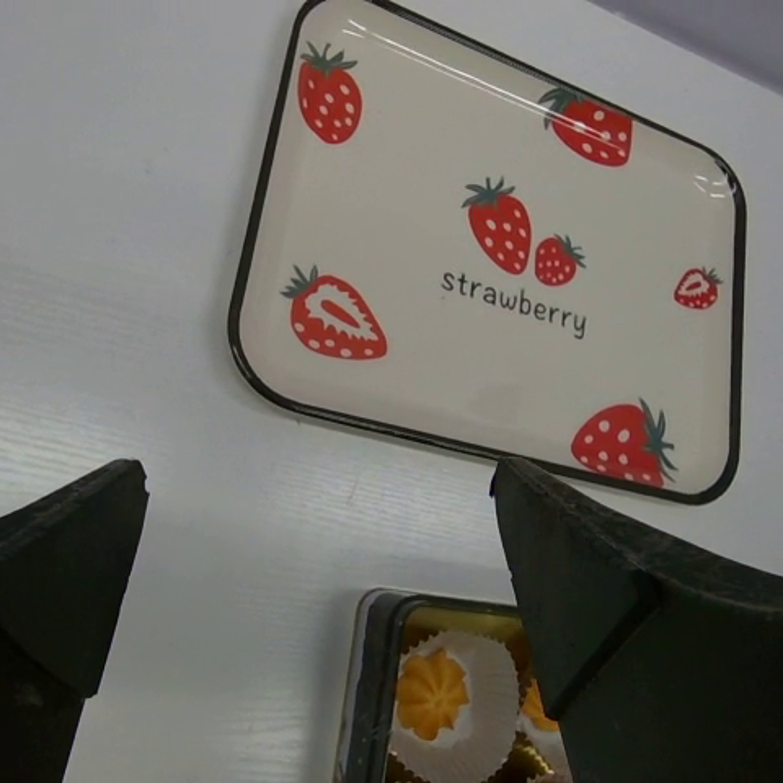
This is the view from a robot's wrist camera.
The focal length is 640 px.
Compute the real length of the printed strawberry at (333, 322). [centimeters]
6.7 cm
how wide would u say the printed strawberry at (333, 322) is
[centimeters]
4.4 cm
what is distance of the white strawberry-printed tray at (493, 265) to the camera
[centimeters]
40.3 cm
